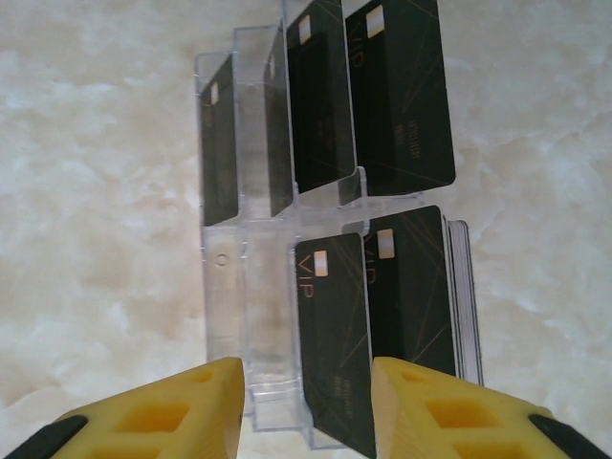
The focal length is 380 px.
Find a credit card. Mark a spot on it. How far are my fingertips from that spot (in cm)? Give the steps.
Where the fingertips would meet: at (308, 375), depth: about 9.3 cm
Credit card: at (220, 174), depth: about 20.4 cm
Ahead = object depth - fingertip depth = 20.4 - 9.3 = 11.1 cm
Right of the fingertips: about -4.7 cm
Down from the fingertips: about -6.7 cm
Total distance = sqrt(ahead^2 + right^2 + down^2) = sqrt(11.1^2 + (-4.7)^2 + (-6.7)^2) = 13.8 cm
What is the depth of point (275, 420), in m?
0.225
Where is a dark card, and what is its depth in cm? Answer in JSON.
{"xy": [332, 306], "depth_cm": 16.0}
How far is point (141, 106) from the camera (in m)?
0.235
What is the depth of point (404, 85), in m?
0.146
